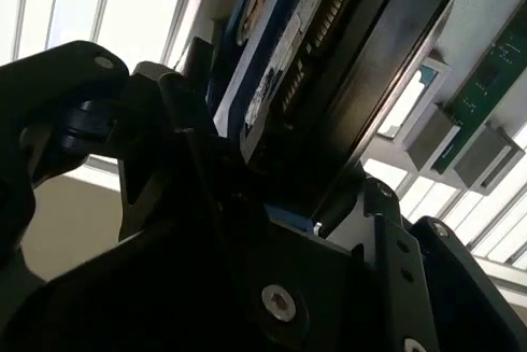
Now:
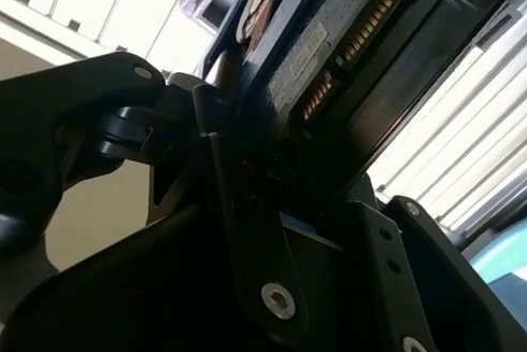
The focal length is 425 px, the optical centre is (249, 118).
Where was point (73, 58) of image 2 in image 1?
hidden
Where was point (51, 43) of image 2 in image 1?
hidden
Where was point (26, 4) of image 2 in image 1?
out of view
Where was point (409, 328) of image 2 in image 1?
on the gripper
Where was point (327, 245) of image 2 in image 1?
on the gripper
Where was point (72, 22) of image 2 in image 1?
hidden
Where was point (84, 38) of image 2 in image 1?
hidden
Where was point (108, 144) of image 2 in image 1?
on the gripper
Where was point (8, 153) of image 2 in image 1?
on the gripper
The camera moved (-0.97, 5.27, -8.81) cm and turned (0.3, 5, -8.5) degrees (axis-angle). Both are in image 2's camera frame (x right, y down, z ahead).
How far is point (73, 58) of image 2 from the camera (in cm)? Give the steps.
Same point in image 1: hidden, so can't triangulate
Estimated depth ≈ 34.7 cm
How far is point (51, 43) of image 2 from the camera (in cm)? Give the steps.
Same point in image 1: hidden, so can't triangulate
Estimated depth ≈ 34.4 cm
